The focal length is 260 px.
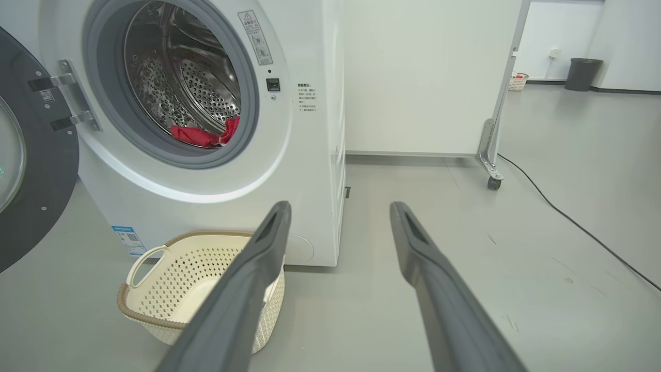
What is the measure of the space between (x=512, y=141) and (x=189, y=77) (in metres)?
1.577

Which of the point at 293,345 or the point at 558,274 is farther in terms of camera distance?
the point at 558,274

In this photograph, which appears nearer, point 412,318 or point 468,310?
point 468,310

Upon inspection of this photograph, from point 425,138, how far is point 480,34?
391 mm

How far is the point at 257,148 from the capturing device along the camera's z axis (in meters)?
0.501

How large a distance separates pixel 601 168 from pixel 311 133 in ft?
4.668

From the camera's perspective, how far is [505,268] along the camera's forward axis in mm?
657

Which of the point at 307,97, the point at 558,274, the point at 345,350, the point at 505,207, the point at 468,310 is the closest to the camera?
the point at 468,310

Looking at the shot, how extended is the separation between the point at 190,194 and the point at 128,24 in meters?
0.340

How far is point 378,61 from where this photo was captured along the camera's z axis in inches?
36.22

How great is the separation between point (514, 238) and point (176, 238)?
0.930 metres

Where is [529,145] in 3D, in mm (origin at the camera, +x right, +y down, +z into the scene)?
(1075, -318, 1314)

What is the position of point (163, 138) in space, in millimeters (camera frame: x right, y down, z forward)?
(-373, -151, 561)

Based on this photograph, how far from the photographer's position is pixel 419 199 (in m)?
0.942

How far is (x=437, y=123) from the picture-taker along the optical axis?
1.014m

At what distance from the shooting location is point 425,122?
1.017 metres

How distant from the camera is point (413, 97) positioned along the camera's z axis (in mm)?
973

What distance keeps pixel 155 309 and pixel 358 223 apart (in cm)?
58.8

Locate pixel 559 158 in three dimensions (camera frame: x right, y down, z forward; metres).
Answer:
(1.117, -0.222, 1.176)

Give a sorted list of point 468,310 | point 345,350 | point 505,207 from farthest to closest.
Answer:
point 505,207 > point 345,350 > point 468,310

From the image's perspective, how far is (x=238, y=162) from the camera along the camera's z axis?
1.713ft

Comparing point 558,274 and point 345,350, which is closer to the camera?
point 345,350

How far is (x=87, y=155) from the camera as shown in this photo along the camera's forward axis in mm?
526
